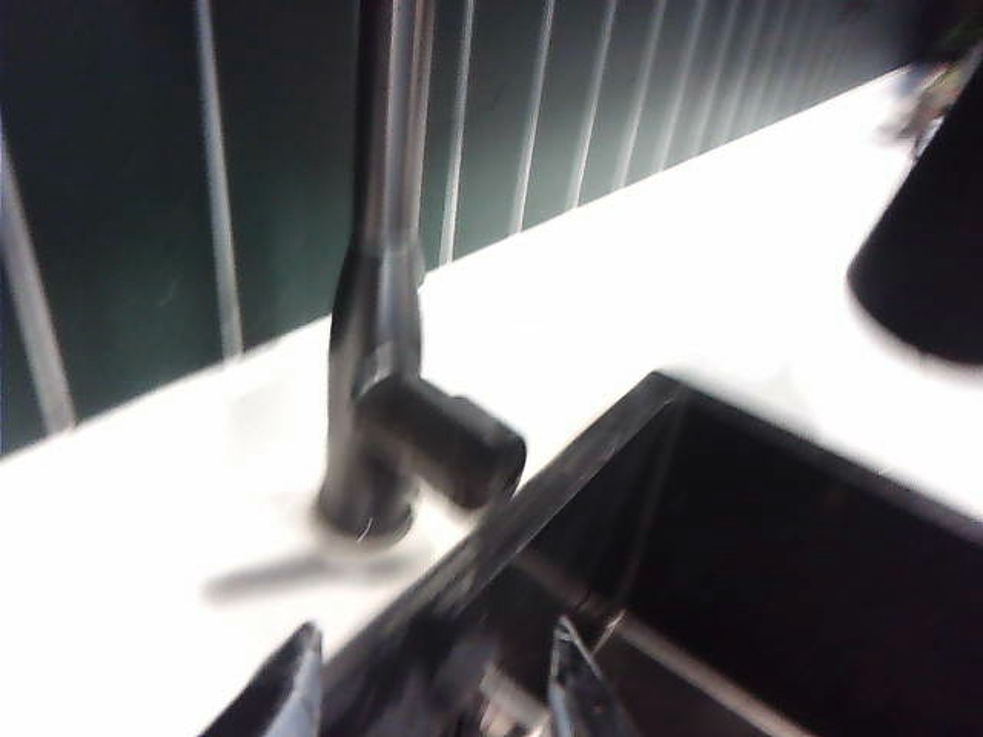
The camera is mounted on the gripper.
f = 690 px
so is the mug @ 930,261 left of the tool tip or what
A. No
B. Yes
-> A
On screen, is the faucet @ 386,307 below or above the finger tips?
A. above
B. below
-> A
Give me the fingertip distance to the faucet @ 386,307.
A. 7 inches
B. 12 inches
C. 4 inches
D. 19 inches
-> A
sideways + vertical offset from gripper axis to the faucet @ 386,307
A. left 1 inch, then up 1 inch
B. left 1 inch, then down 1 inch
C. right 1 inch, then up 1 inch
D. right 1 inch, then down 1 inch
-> B
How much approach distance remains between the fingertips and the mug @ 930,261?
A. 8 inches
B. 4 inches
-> A
